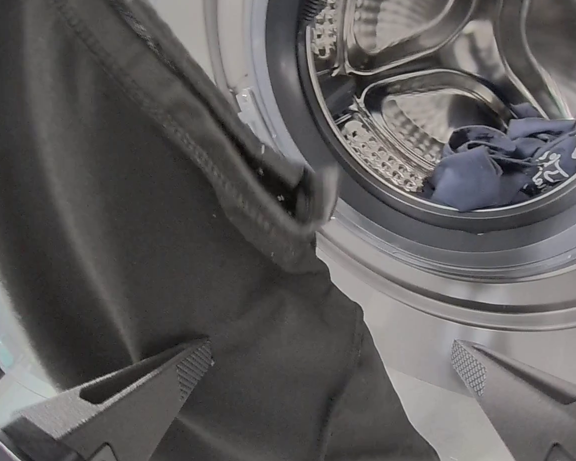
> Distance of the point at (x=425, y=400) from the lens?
371 millimeters
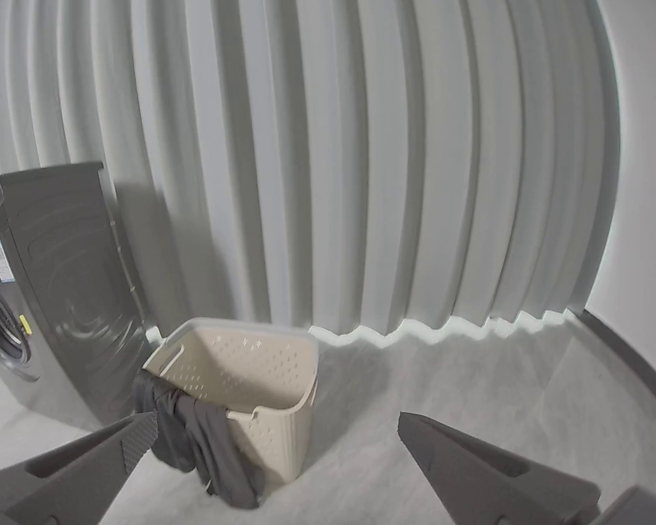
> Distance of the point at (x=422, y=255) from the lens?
1070 millimeters
